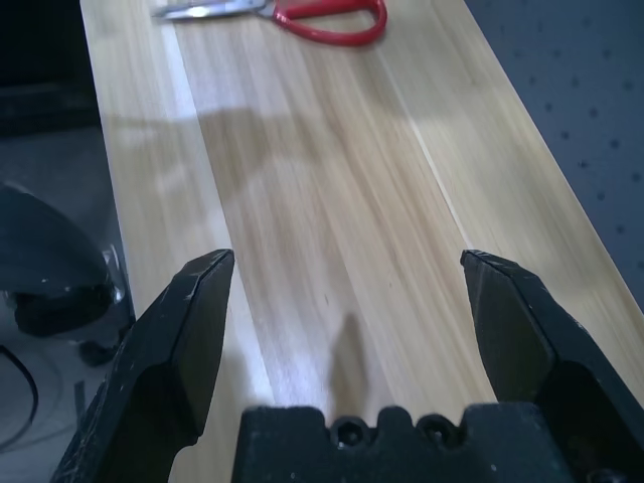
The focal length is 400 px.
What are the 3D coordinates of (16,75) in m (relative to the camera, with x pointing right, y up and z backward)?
(-0.635, 0.342, -0.829)

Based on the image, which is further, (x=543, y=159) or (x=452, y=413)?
(x=543, y=159)

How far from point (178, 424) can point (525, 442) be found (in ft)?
0.225

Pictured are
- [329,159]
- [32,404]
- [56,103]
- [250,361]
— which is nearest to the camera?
[250,361]

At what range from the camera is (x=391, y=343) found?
203mm

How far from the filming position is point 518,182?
0.867 ft

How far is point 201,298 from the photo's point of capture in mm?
97

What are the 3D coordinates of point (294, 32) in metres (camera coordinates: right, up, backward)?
(-0.016, 0.145, -0.278)

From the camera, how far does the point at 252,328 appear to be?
0.628 ft

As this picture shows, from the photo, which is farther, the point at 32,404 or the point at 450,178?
the point at 32,404

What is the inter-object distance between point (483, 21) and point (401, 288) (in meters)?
0.234

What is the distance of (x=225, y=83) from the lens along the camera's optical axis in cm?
24.8

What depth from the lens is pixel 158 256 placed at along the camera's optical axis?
0.643 feet

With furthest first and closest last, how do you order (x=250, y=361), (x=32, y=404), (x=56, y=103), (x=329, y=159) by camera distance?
(x=56, y=103) > (x=32, y=404) > (x=329, y=159) > (x=250, y=361)

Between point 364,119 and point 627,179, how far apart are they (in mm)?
162

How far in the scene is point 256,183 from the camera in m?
0.224

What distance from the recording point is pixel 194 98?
238mm

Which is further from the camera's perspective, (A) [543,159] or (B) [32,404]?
(B) [32,404]

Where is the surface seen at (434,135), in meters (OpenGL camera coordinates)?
(0.079, 0.069, -0.267)

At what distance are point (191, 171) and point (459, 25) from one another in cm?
24.9

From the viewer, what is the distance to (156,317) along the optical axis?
3.52 inches

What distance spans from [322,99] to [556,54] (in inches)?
6.23

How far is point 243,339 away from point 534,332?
0.137 m
